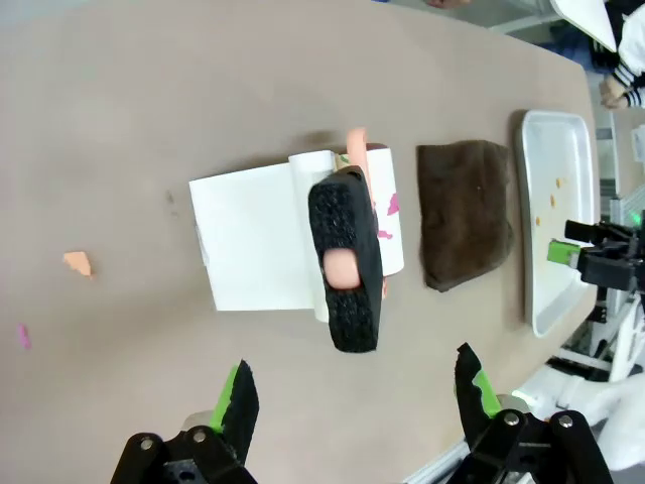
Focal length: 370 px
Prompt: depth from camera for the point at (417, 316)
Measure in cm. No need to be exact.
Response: Maybe 40 cm.

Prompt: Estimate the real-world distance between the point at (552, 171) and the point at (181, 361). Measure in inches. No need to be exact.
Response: They're about 24 in apart.

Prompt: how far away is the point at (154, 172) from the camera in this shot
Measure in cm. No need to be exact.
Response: The depth is 25 cm.

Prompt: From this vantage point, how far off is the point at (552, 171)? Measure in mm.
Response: That's 536 mm.

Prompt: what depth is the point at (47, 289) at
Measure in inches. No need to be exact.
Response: Maybe 8 in.

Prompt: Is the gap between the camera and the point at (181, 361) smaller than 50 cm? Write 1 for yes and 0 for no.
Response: 1

